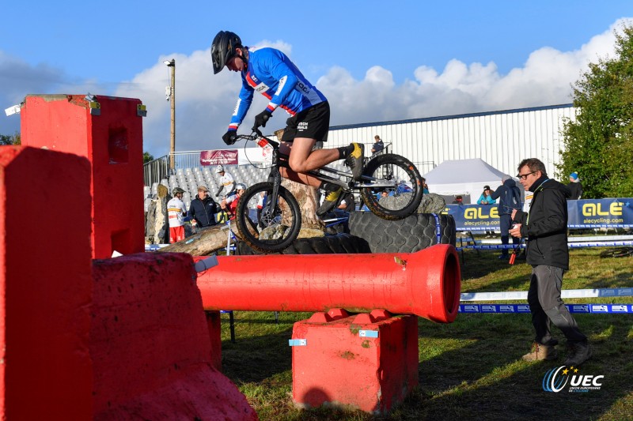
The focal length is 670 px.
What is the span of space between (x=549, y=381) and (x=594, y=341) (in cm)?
164

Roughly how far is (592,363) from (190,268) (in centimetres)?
494

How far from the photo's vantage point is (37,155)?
1.90m

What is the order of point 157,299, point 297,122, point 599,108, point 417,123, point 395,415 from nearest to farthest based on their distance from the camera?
point 157,299
point 395,415
point 297,122
point 599,108
point 417,123

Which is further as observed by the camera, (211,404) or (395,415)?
(395,415)

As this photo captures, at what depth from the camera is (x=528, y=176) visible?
22.8 feet

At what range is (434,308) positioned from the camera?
4.98 meters

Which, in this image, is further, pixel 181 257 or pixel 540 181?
pixel 540 181

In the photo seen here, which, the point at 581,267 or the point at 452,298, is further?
the point at 581,267

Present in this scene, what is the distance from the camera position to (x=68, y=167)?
2.00 meters

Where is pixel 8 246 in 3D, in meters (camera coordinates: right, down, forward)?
(-0.83, 0.10, 1.80)

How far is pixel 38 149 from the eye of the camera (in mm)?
1908

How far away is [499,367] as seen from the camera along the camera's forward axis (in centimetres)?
653

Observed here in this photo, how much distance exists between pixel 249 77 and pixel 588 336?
15.7 ft

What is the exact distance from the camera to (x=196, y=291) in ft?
9.67

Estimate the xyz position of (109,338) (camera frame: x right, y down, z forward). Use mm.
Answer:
(-758, 470, 2457)

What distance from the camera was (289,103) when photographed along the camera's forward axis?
21.0 feet

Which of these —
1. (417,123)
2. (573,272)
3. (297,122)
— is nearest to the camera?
(297,122)

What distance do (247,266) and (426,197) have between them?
11.2m

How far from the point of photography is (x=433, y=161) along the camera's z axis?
42.7 meters

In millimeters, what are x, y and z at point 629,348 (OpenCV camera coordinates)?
(3240, 1434, 6941)

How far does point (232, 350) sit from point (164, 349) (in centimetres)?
512

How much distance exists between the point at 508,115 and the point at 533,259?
120ft
